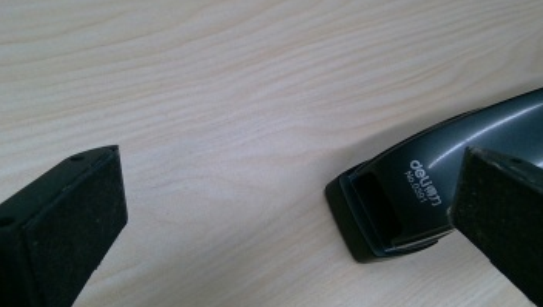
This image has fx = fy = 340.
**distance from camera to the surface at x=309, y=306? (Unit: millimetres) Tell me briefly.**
155 mm from the camera.

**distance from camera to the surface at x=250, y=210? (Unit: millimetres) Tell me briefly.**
169 mm from the camera.

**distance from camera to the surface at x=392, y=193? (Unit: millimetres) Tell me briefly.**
150 mm from the camera.

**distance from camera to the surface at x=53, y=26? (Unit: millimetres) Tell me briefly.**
188 mm from the camera.

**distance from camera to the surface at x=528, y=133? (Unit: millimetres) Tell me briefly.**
158 mm from the camera.

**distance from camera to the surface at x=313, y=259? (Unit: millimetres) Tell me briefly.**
166 mm from the camera.

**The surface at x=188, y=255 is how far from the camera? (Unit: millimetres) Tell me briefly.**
About 152 mm.

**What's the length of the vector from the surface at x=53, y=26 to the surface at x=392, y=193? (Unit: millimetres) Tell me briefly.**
Roughly 203 mm in a straight line.

